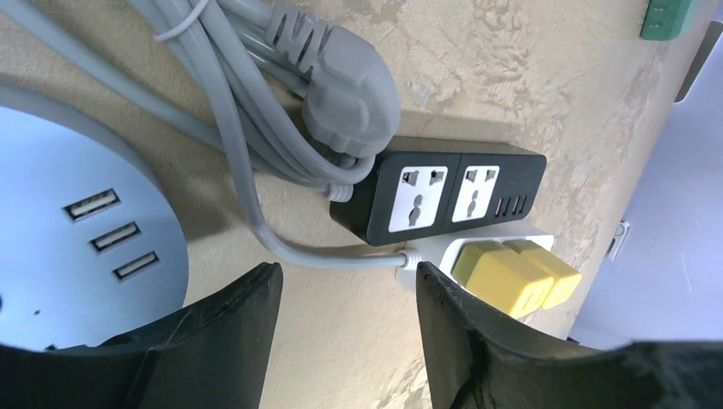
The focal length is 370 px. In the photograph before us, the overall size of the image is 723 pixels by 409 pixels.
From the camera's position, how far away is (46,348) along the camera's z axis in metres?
0.11

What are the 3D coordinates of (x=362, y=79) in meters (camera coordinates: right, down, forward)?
(-0.001, -0.041, 0.116)

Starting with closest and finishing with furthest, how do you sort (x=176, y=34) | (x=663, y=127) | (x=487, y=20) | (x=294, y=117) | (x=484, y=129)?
(x=176, y=34), (x=294, y=117), (x=487, y=20), (x=484, y=129), (x=663, y=127)

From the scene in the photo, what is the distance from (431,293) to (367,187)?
2.64 inches

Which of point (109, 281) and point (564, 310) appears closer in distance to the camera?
point (109, 281)

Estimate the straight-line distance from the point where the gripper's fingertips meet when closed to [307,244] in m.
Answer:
0.05

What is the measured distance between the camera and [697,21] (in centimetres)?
42.7

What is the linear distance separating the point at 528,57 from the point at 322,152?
7.25 inches

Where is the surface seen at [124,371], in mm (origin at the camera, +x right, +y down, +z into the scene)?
(-34, 23, 51)

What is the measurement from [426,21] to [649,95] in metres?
0.39

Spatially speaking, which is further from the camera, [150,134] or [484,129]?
[484,129]

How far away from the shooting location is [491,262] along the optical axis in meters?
0.21

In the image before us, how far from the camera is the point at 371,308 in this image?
248 millimetres

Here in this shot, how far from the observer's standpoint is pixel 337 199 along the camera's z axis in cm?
17.3

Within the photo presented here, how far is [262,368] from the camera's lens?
12.0 centimetres

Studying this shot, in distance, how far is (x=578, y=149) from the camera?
358 mm

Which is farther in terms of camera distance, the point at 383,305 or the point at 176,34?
the point at 383,305

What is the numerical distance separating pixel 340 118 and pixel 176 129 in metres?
0.06

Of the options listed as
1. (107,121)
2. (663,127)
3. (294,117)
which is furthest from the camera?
(663,127)

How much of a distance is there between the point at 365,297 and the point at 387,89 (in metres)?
0.15

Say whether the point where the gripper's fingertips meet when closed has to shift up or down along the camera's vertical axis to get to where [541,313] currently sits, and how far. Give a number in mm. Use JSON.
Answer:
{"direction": "down", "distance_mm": 116}

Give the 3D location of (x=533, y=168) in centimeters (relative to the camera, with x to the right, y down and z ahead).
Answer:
(11.3, -2.7, 24.8)

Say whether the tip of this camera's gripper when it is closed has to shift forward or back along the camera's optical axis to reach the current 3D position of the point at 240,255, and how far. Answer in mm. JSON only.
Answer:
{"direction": "forward", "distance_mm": 22}

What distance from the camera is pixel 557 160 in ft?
1.10

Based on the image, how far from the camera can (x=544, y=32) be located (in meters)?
0.25

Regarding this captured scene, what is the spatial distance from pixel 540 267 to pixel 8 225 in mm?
240

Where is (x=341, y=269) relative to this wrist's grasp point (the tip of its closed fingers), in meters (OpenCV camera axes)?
(-0.007, 0.011, 0.067)
